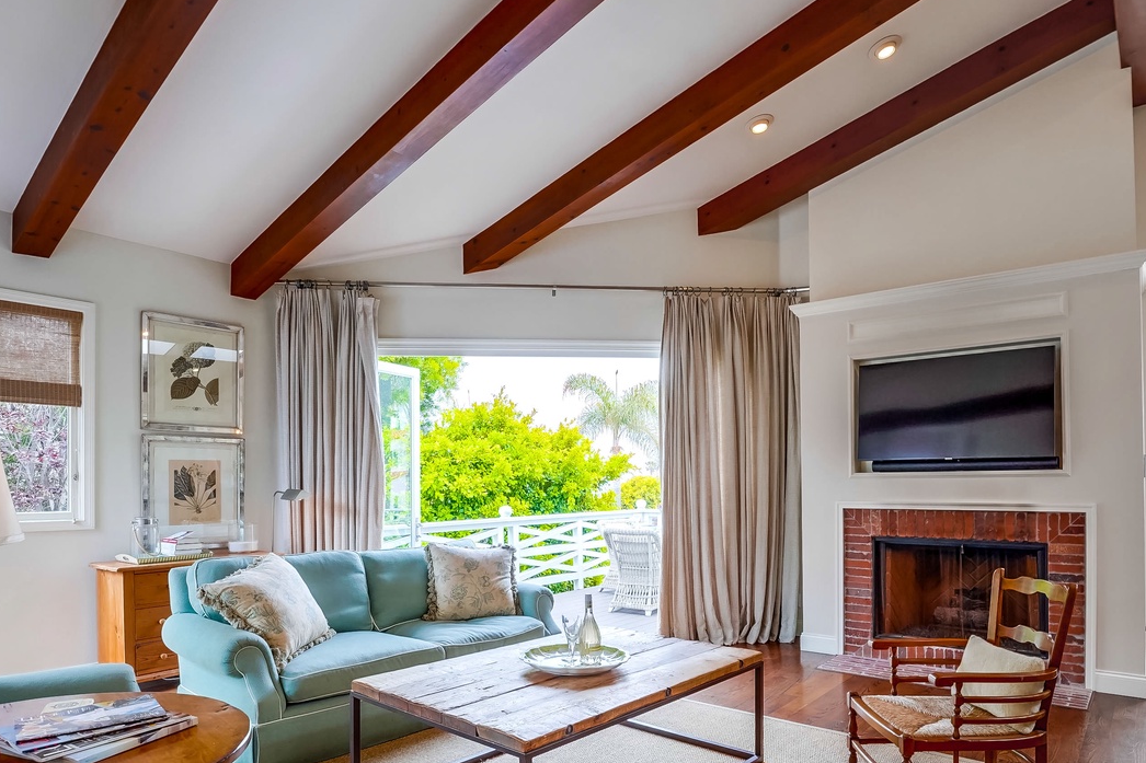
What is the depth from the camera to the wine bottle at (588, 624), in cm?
285.2
